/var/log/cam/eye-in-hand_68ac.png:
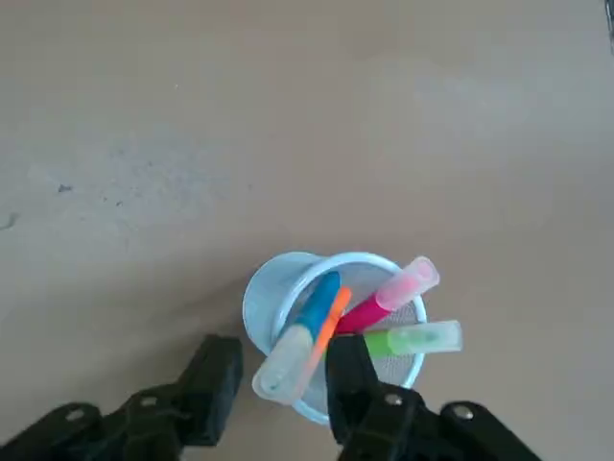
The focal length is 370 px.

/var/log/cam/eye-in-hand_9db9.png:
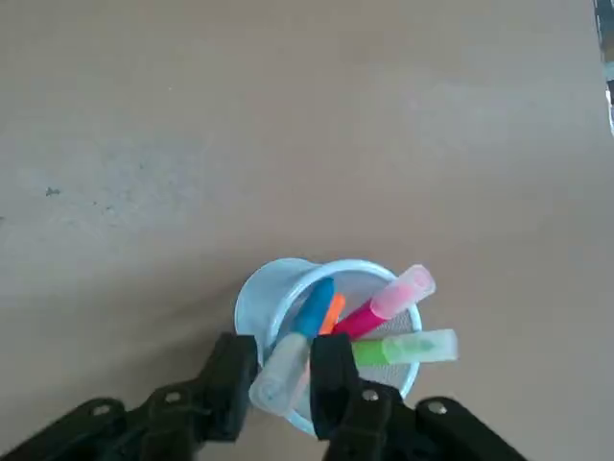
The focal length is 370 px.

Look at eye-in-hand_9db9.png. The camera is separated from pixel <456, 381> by 33.2 centimetres.
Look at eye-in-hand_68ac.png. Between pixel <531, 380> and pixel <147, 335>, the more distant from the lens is pixel <531, 380>.
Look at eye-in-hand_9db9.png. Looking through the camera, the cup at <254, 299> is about 24.5 centimetres away.
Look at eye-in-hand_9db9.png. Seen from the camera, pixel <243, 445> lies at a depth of 26.0 centimetres.
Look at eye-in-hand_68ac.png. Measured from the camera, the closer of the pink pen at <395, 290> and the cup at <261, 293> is the pink pen.
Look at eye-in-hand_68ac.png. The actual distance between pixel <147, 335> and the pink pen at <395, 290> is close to 16.3 centimetres.
